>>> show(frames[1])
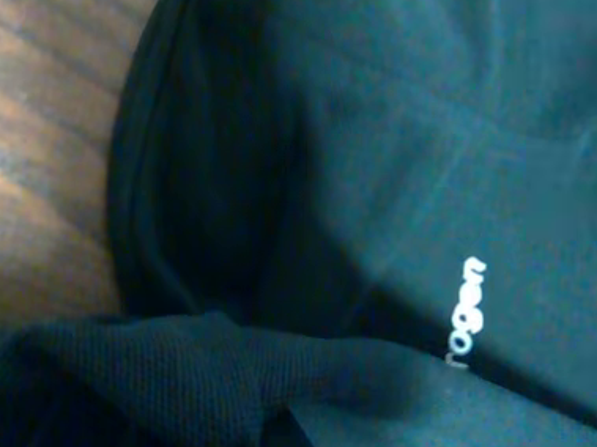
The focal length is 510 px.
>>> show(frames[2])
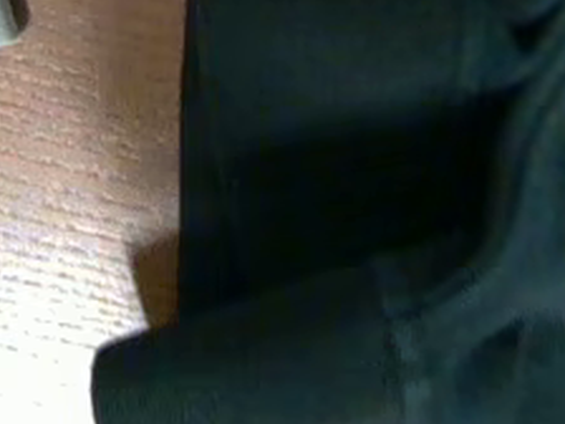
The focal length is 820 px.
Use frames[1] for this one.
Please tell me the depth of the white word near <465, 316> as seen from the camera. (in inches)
7.2
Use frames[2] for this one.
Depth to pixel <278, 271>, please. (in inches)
7.9
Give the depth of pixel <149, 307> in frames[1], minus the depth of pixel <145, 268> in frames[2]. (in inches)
-3.0
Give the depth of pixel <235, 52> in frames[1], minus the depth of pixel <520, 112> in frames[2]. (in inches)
-1.7
